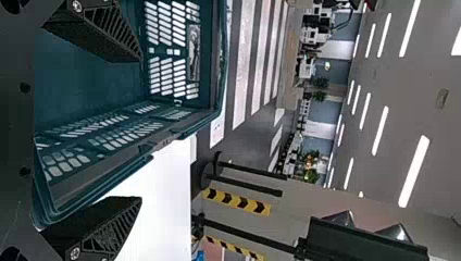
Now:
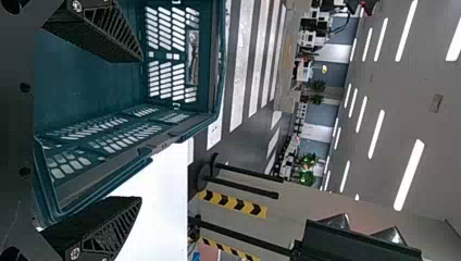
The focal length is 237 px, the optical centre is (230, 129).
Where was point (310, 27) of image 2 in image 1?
[312, 24]
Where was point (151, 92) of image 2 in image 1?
[152, 89]
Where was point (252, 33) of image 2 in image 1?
[254, 30]
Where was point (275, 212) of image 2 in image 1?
[279, 210]
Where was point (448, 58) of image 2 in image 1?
[454, 52]
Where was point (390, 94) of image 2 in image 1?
[394, 90]
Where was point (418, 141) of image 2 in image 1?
[422, 138]
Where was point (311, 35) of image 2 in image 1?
[313, 31]
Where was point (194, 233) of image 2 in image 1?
[197, 231]
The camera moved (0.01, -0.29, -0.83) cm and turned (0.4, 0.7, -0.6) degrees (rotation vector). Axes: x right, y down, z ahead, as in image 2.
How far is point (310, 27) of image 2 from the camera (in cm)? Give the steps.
Match in image 1: (312, 24)
Lens distortion: small
With the camera's turn undone = (312, 24) rotated by (-0.4, -0.7, 0.6) degrees = (310, 27)
Disparity in x = 310 - 310 = 0 px, too small to triangulate
Estimated depth ≈ 832.1 cm
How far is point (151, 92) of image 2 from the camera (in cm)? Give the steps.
Match in image 1: (152, 89)
Lens distortion: small
With the camera's turn undone = (152, 89) rotated by (-0.4, -0.7, 0.6) degrees = (149, 90)
Disparity in x = 149 - 151 = -2 px, too small to triangulate
Estimated depth ≈ 44.6 cm
